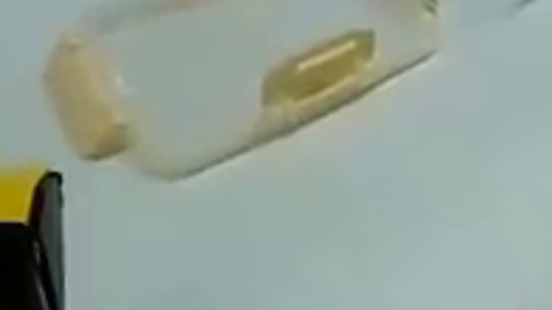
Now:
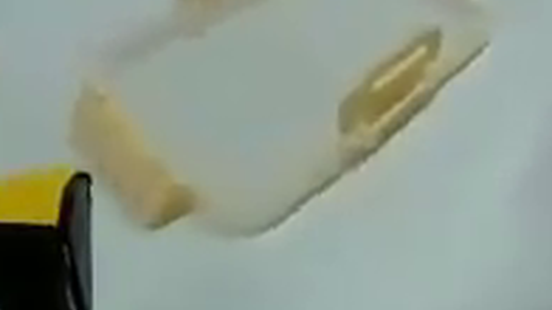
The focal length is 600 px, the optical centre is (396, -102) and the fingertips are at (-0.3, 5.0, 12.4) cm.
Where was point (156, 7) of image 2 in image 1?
out of view
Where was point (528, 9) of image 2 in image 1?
[480, 33]
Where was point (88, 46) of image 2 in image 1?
[77, 9]
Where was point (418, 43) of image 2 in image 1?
[347, 38]
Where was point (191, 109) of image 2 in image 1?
[148, 70]
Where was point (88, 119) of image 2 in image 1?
[59, 64]
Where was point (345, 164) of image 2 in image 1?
[270, 133]
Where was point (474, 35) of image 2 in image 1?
[420, 46]
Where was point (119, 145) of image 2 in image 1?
[79, 88]
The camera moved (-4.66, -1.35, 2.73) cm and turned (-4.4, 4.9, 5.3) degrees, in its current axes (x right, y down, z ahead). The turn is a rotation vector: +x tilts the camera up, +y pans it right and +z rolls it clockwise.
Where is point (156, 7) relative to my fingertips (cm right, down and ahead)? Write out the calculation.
Same point in image 1: out of view, so can't triangulate
Depth ≈ 27.6 cm
Right of the camera ≈ -11.9 cm
Down from the camera ≈ 5.3 cm
Offset = (right, down, depth) - fingertips = (-11.9, 5.3, 27.6) - (-0.3, 5.0, 12.4) = (-11.6, 0.3, 15.2) cm
Between the fingers? no
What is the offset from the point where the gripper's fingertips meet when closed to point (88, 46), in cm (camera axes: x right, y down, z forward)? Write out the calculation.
Same point in image 1: (77, 9)
Lens distortion: too large to triangulate
Depth ≈ 24.6 cm
Right of the camera ≈ -14.3 cm
Down from the camera ≈ 6.9 cm
Offset = (right, down, depth) - fingertips = (-14.3, 6.9, 24.6) - (-0.3, 5.0, 12.4) = (-14.0, 1.9, 12.2) cm
Between the fingers? no
